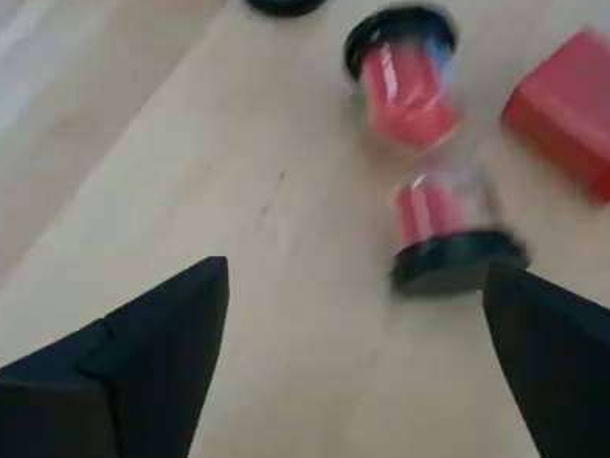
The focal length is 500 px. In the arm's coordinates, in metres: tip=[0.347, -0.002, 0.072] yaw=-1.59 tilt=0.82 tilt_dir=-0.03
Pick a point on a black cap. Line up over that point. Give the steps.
Black cap: pixel (438, 266)
Spot straight below the gripper: (334, 348)
Error right in the picture ≈ 0.031 m
Error up in the picture ≈ 0.018 m
Picture right, in the arm's axes = (cos(yaw), sin(yaw)) = (cos(-1.59), sin(-1.59)) = (-0.019, -1.000)
Picture up, in the arm's axes = (-sin(yaw), cos(yaw)) = (1.000, -0.019)
Move = error right × picture right + error up × picture up = 0.031 × (-0.019, -1.000) + 0.018 × (1.000, -0.019) = (0.017, -0.031) m
New position = tip + move = (0.347, -0.002) + (0.017, -0.031) = (0.364, -0.033) m
Length of the move = √(0.017² + (-0.031)²) = 0.035 m
Already lined up (within 0.02 m)? 0.035 ≥ 0.02, so no
